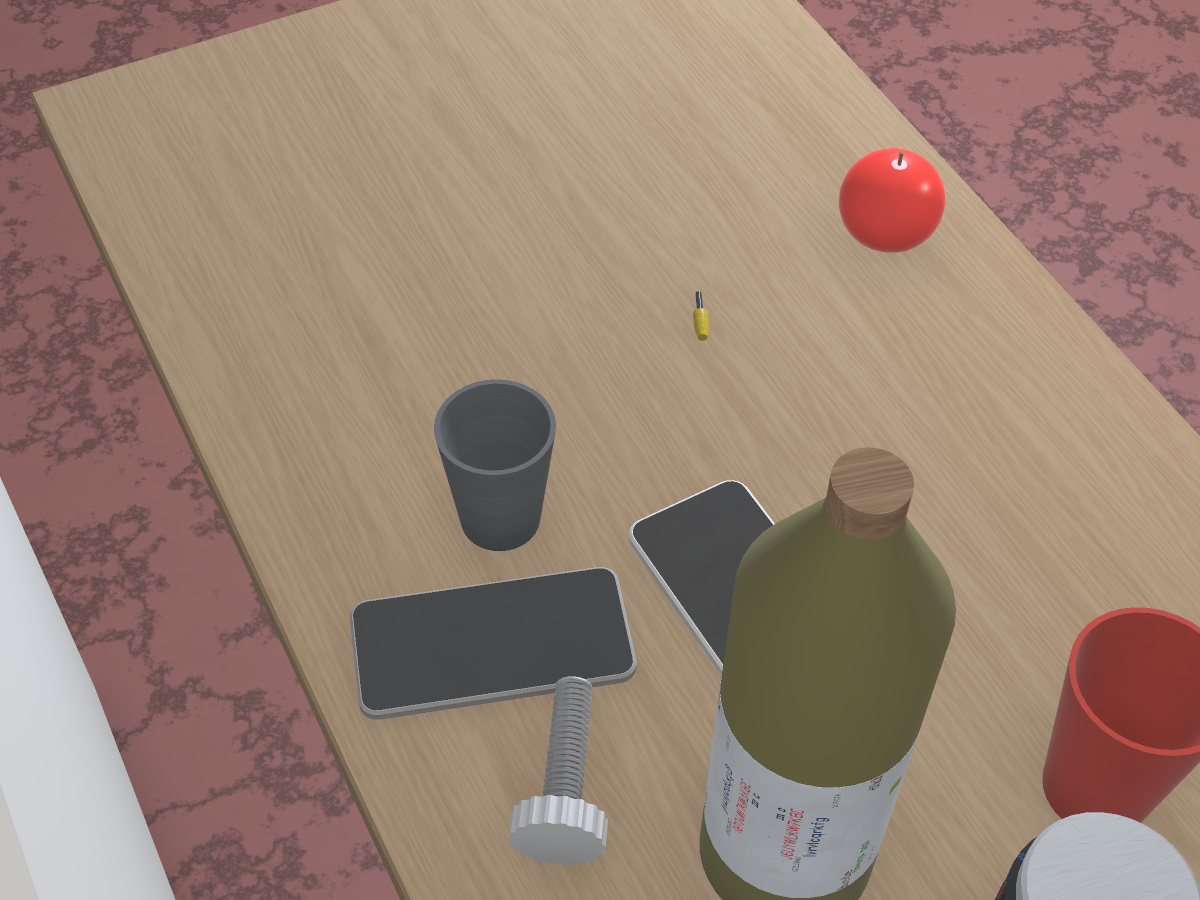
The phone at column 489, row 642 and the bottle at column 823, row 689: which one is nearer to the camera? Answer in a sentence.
Between the bottle at column 823, row 689 and the phone at column 489, row 642, the nearer to the camera turns out to be the bottle.
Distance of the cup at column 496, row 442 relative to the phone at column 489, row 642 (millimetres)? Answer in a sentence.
The vector from the phone at column 489, row 642 to the cup at column 496, row 442 has a length of 117 mm.
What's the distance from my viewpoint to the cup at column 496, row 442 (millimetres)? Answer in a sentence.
The cup at column 496, row 442 lies at roughly 960 mm from the camera.
